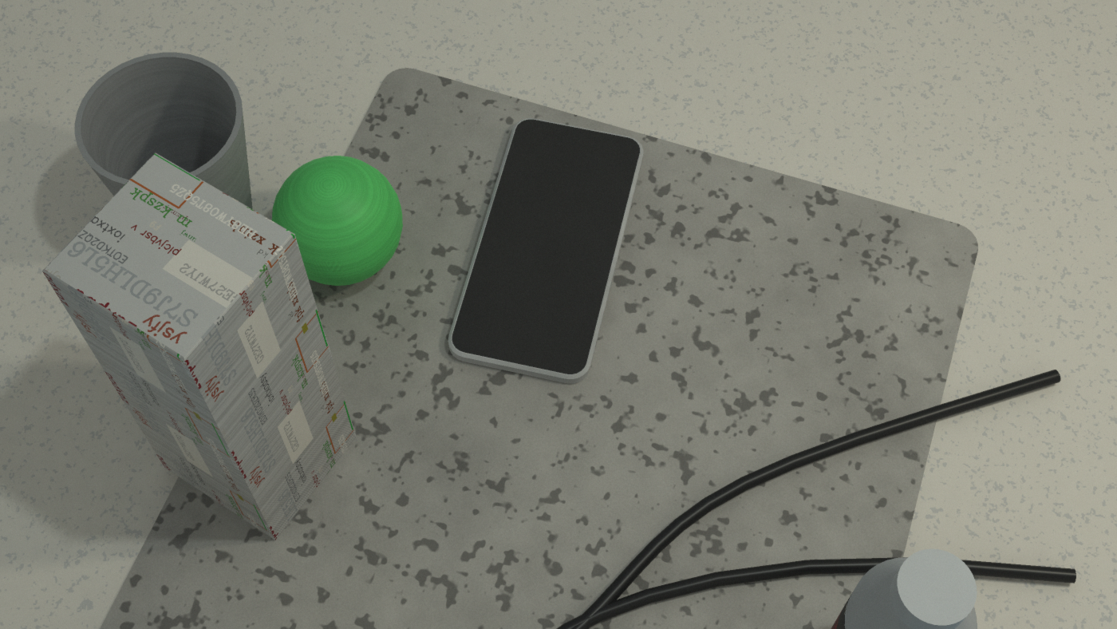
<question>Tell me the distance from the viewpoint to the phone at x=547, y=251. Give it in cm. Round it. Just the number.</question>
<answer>75</answer>
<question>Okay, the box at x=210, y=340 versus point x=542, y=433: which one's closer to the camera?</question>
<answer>box at x=210, y=340</answer>
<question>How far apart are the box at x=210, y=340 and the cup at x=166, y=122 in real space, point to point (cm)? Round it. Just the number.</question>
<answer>26</answer>
